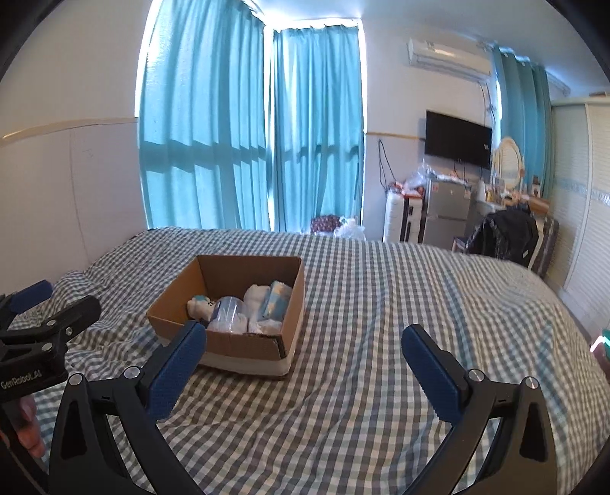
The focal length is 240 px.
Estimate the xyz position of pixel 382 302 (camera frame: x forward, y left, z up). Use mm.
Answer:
(429, -149, -89)

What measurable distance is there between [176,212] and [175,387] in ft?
4.153

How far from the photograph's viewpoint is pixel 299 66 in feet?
5.929

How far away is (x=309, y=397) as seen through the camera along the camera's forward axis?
28.1 cm

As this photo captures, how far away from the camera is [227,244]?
674 mm

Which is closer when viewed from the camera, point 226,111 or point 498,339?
point 498,339

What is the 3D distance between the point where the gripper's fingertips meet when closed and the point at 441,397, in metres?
0.084

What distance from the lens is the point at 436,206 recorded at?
1649mm

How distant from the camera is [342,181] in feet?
7.418

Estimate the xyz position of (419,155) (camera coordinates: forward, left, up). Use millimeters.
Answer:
(1847, -1062, 924)

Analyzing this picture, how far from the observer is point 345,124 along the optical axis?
6.586 ft

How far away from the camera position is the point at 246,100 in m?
1.523

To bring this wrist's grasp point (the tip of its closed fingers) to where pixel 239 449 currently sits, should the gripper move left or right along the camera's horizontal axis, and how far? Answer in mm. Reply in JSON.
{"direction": "left", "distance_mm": 78}

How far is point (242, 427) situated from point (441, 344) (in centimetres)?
32.5

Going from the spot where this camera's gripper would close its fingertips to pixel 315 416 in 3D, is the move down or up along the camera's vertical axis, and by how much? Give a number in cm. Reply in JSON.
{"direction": "down", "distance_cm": 16.9}

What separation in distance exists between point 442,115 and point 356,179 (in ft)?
3.570

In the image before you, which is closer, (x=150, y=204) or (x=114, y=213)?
(x=114, y=213)

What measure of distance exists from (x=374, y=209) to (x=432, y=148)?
33.04 inches

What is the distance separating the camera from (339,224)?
7.610 feet

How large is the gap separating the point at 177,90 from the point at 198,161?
45.2 cm

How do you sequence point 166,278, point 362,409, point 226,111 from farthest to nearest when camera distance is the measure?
point 226,111, point 166,278, point 362,409

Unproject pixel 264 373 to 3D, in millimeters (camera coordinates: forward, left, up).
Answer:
(301, 57, -167)

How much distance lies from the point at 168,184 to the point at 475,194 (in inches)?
95.58

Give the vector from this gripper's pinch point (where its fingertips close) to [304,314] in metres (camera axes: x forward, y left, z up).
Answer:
(0.312, 0.001, -0.075)

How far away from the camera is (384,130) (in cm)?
186.3

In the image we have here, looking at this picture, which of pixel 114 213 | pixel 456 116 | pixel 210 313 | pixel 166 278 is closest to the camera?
pixel 210 313

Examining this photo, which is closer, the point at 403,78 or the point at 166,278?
the point at 166,278
